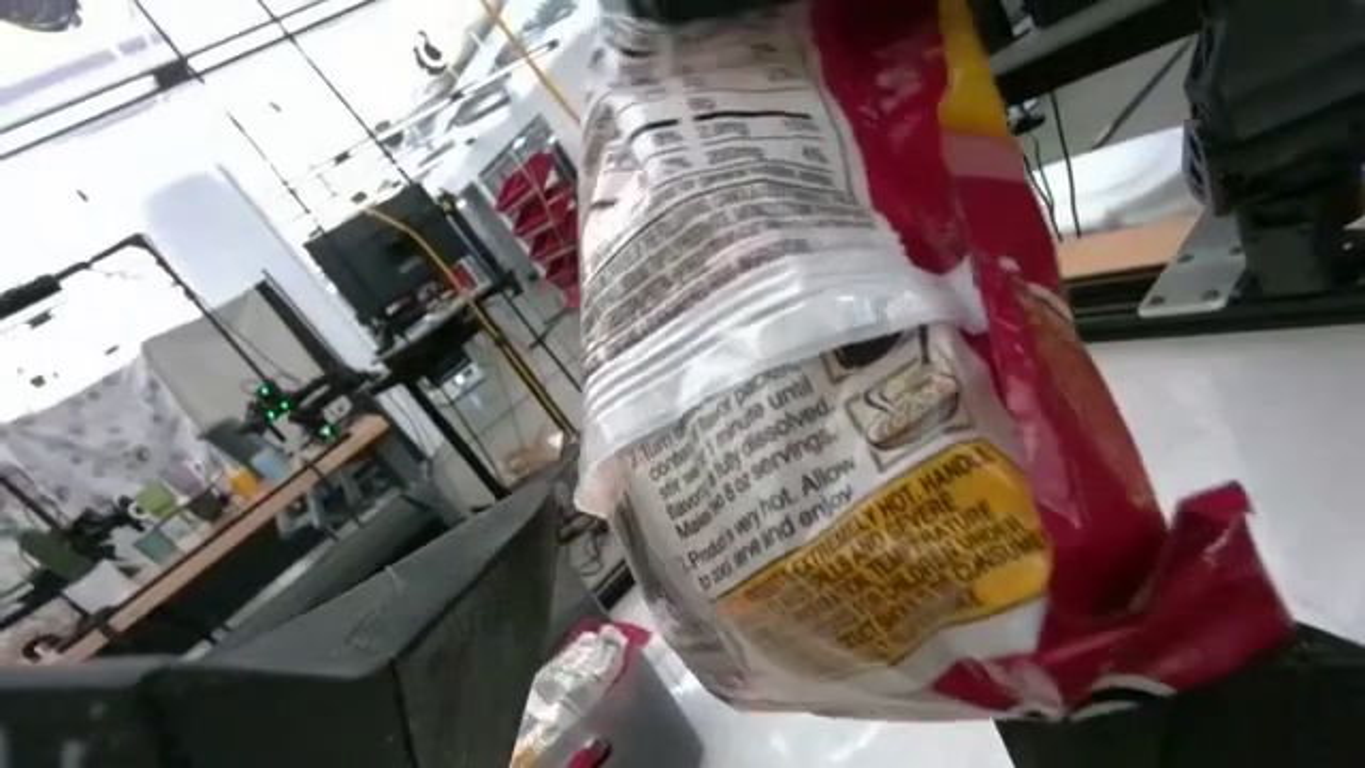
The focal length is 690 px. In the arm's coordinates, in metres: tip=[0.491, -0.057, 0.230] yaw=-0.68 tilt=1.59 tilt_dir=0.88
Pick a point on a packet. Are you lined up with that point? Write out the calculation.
Packet: pixel (864, 481)
Spot straight below the gripper: (750, 510)
Offset right in the image ≈ 0.017 m
Offset up in the image ≈ -0.037 m (measured in the arm's xy plane; from this camera angle, the point appears above the landing spot)
Image right, in the arm's axes = (cos(yaw), sin(yaw)) = (cos(-0.68), sin(-0.68)) = (0.778, -0.629)
Image up, in the arm's axes = (-sin(yaw), cos(yaw)) = (0.629, 0.778)
Move = offset right × image right + offset up × image up = 0.017 × (0.778, -0.629) + (-0.037) × (0.629, 0.778) = (-0.010, -0.039) m
Target = tip + move = (0.491, -0.057) + (-0.010, -0.039) = (0.481, -0.096) m
Length of the move = √((-0.010)² + (-0.039)²) = 0.040 m
Lined up (within 0.02 m)? 0.040 ≥ 0.02, so no
